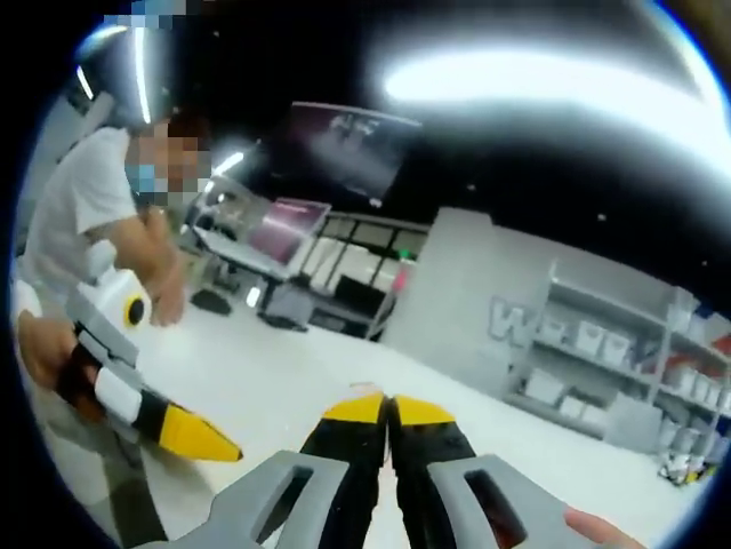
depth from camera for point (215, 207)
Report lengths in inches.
151.6 in
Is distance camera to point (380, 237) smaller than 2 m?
no
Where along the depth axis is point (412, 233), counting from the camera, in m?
3.996 m
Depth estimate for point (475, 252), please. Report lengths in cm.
292.6 cm
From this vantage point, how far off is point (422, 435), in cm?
7.8 cm
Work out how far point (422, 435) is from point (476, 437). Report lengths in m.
0.481 m
